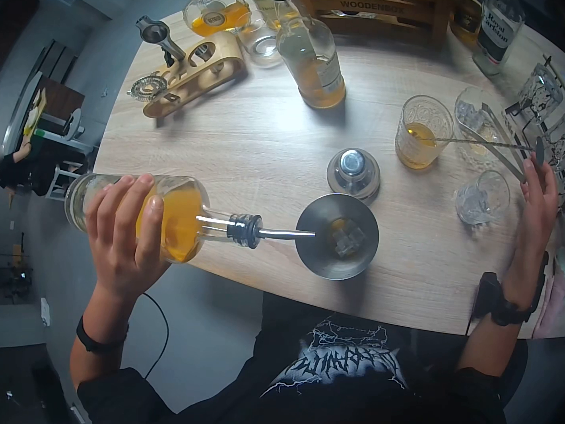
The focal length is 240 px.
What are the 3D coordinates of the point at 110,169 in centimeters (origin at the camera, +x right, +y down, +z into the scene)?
(-48.7, -12.3, 56.6)

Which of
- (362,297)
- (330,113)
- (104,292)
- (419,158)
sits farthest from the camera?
(330,113)

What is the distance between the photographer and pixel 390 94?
1.225 ft

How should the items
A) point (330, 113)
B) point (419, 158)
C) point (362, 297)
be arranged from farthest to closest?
point (330, 113) > point (362, 297) > point (419, 158)

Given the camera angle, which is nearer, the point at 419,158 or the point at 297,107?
the point at 419,158

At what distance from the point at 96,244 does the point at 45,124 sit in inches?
86.09

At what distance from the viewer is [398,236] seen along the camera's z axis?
0.355 m

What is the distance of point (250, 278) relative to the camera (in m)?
0.418

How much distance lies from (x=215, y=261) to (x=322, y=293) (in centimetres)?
20.6

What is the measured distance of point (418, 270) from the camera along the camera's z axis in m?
0.336

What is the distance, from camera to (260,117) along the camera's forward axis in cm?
44.8

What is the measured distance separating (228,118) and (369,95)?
283mm

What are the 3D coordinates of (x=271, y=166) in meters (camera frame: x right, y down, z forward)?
(-0.019, -0.080, 0.431)

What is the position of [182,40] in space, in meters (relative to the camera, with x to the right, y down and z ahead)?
(-0.279, -0.523, 0.558)

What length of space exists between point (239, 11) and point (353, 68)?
0.304 metres

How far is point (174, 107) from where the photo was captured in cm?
51.1

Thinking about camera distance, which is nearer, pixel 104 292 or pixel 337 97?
pixel 104 292

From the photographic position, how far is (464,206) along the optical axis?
11.70 inches

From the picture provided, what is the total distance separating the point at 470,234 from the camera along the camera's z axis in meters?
0.311

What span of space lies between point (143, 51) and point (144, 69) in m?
0.094

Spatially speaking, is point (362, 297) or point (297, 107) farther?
point (297, 107)

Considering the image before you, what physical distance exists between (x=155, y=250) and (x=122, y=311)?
134 millimetres

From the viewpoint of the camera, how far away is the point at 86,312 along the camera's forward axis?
21.8 centimetres
